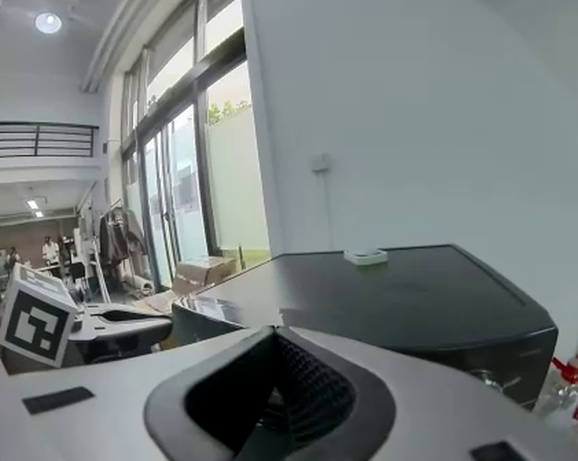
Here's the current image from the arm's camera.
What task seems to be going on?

No clear task is under way; the gripper is just over a pale surface with nothing obvious in its grasp.

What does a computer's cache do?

It keeps often-used data close at hand so it can be reached faster.

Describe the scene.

A dark gripper part sits at the bottom centre, over a pale surface, with a large black-topped object behind it that has a small white item on top. Tall windows and a plain pale wall rise behind, and a cube with a black and white marker is at the left. Further back on the left are hanging clothes and a room with ceiling lights.

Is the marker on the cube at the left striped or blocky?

Blocky

Estimate how far from the lens pixel x=374, y=196 is. Round it.

0.9 meters

How far is pixel x=313, y=126 from where the picture was taken? Round it.

1.0 meters

At what distance from the camera does pixel x=125, y=128 appear? Round it.

3.2 meters

Going by depth from the camera, is the spot at x=412, y=305 the nearer one relative to pixel x=213, y=258?

yep

